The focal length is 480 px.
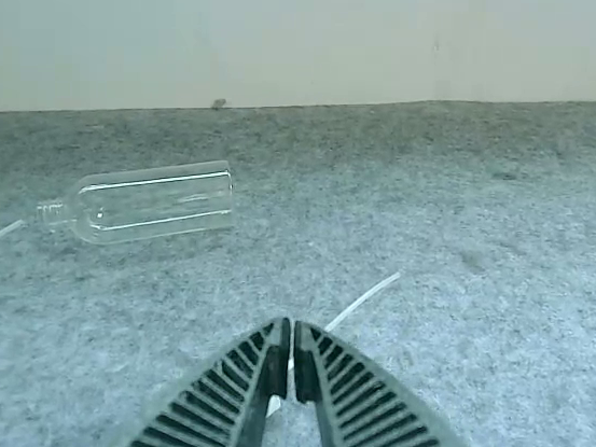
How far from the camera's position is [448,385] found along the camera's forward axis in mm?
224

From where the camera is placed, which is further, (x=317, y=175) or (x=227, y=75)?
(x=227, y=75)

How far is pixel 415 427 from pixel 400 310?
177 millimetres

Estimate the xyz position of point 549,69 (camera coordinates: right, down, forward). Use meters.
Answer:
(0.247, -0.152, 0.471)

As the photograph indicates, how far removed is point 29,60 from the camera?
16.01 inches

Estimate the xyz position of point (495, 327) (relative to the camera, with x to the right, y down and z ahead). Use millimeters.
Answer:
(104, 55, 251)

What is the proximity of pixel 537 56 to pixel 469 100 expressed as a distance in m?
0.07

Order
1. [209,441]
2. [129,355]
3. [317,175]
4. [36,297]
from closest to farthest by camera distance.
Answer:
1. [209,441]
2. [129,355]
3. [36,297]
4. [317,175]

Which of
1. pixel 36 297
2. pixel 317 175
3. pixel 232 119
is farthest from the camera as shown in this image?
pixel 232 119

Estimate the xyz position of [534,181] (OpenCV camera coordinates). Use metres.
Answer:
(0.179, -0.032, 0.361)

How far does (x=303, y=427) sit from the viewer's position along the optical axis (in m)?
0.21

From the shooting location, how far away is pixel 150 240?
11.96 inches

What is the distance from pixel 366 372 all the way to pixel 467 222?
0.24m

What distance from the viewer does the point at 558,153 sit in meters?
0.40

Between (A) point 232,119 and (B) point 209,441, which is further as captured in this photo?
(A) point 232,119

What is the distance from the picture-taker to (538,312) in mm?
259

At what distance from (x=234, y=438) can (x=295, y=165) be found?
298 millimetres

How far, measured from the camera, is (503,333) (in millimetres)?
248

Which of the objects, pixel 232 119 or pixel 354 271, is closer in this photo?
pixel 354 271

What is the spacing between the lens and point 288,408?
0.705ft

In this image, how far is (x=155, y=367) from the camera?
0.23m

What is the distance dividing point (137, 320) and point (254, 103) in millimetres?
254

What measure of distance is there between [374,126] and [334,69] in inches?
2.57
